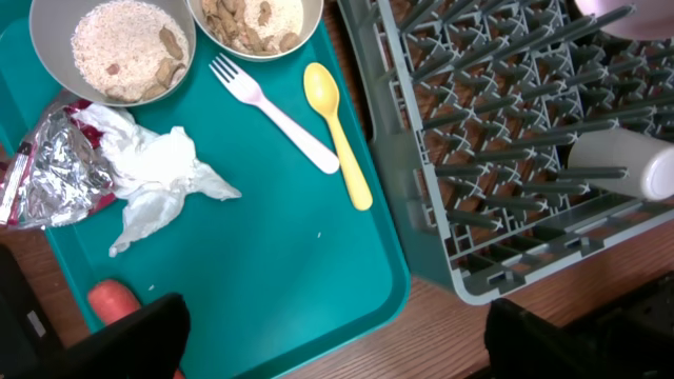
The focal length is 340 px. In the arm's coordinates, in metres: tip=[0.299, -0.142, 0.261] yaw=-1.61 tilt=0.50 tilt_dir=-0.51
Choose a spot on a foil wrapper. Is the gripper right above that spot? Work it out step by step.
Foil wrapper: pixel (47, 170)
Where the gripper would land: (274, 218)
Gap right in the image ~ -0.185 m
Gap up in the image ~ 0.044 m
Image right, in the arm's axes = (cos(yaw), sin(yaw)) = (cos(-1.61), sin(-1.61)) = (-0.039, -0.999)
Image up, in the arm's axes = (-sin(yaw), cos(yaw)) = (0.999, -0.039)
Move = gap right * image right + gap up * image up = -0.185 * (-0.039, -0.999) + 0.044 * (0.999, -0.039) = (0.051, 0.183) m
Goal = tip + move = (0.299, -0.142) + (0.051, 0.183) = (0.350, 0.041) m
Length of the move = sqrt(0.051**2 + 0.183**2) = 0.190 m
Lined up (within 0.02 m)? 0.190 >= 0.02, so no
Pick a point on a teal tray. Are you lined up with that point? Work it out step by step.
Teal tray: pixel (275, 264)
Where the gripper would land: (274, 218)
Gap right in the image ~ 0.001 m
Gap up in the image ~ -0.048 m
Image right, in the arm's axes = (cos(yaw), sin(yaw)) = (cos(-1.61), sin(-1.61)) = (-0.039, -0.999)
Image up, in the arm's axes = (-sin(yaw), cos(yaw)) = (0.999, -0.039)
Move = gap right * image right + gap up * image up = 0.001 * (-0.039, -0.999) + (-0.048) * (0.999, -0.039) = (-0.048, 0.001) m
Goal = tip + move = (0.299, -0.142) + (-0.048, 0.001) = (0.251, -0.141) m
Length of the move = sqrt((-0.048)**2 + 0.001**2) = 0.048 m
Lined up (within 0.02 m)? 0.048 >= 0.02, so no
